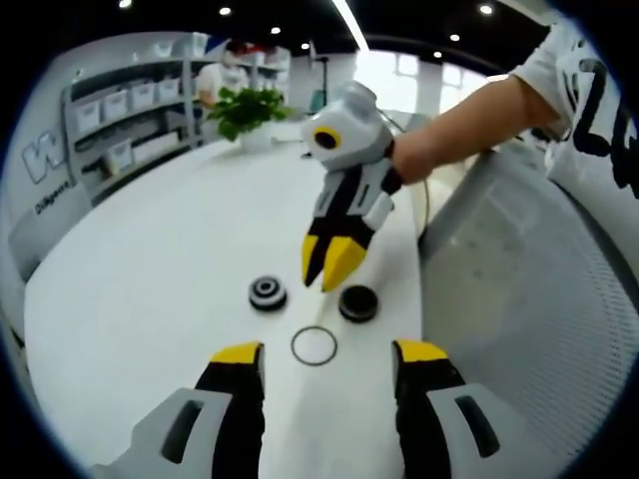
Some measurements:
**How far away from the viewer does the surface at (x=257, y=118) sit (inches)?**
27.4

**How far away from the viewer does the surface at (x=311, y=194) sit (inches)?**
17.9

**How far away from the viewer does the surface at (x=270, y=258) sit (inches)?**
11.4

**How far away from the viewer does the surface at (x=282, y=216) sit (inches)?**
14.9

**How far away from the viewer does the surface at (x=475, y=265) sit (inches)?**
8.4

**How far away from the viewer does the surface at (x=318, y=302) sit (inches)?**
9.1

**How far does the surface at (x=272, y=219) lie from the point of view of this shot (inches)?**
14.6

